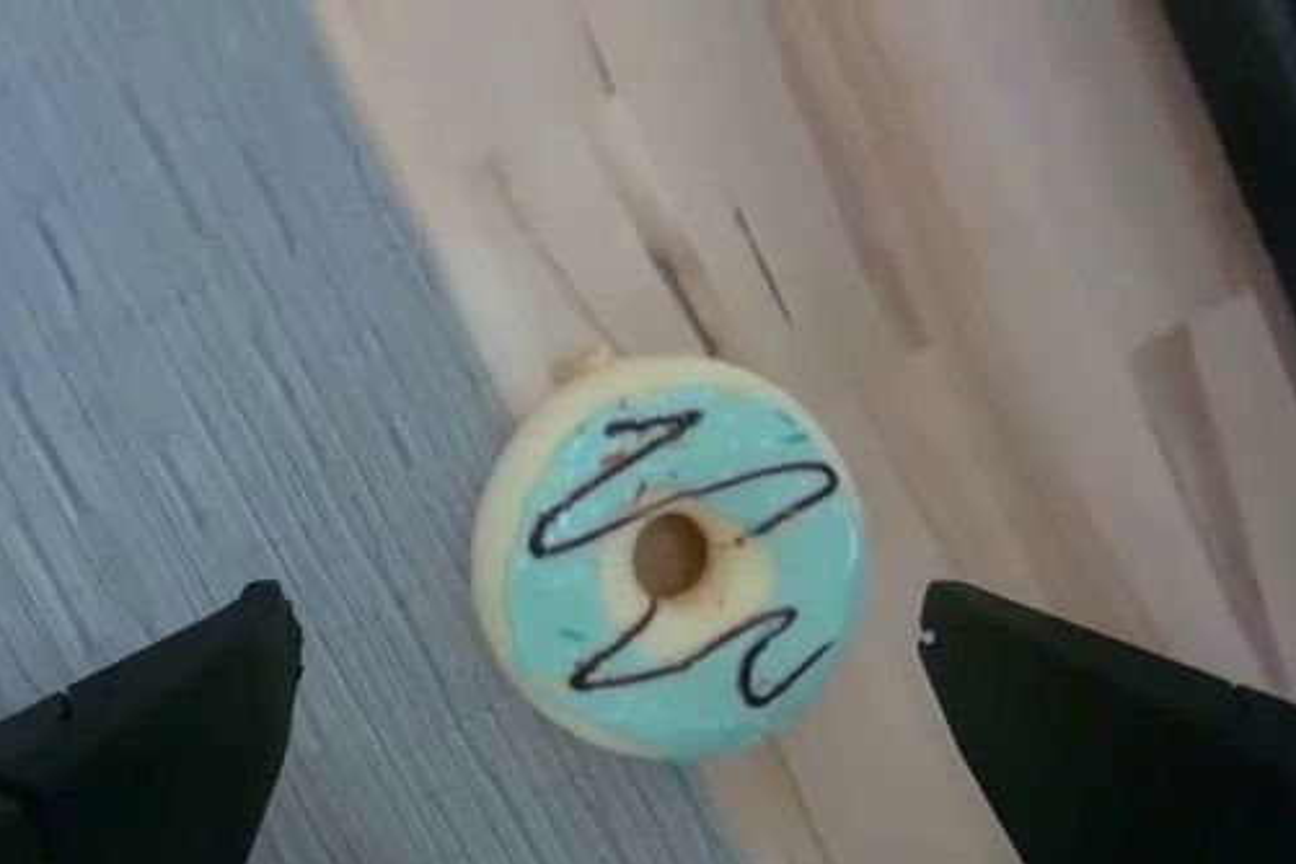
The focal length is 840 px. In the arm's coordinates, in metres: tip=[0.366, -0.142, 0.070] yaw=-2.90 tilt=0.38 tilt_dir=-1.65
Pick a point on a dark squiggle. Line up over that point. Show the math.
Dark squiggle: pixel (650, 614)
Going straight down, the gripper lands at: (558, 569)
Offset right in the image ≈ 0.019 m
Offset up in the image ≈ -0.010 m
Image right, in the arm's axes = (cos(yaw), sin(yaw)) = (cos(-2.90), sin(-2.90)) = (-0.971, -0.239)
Image up, in the arm's axes = (-sin(yaw), cos(yaw)) = (0.239, -0.971)
Move = offset right * image right + offset up * image up = 0.019 * (-0.971, -0.239) + (-0.010) * (0.239, -0.971) = (-0.021, 0.005) m
New position = tip + move = (0.366, -0.142) + (-0.021, 0.005) = (0.345, -0.137) m
Distance to move = sqrt((-0.021)^2 + 0.005^2) = 0.022 m
Lined up before moving (within 0.02 m)? 0.022 >= 0.02, so no
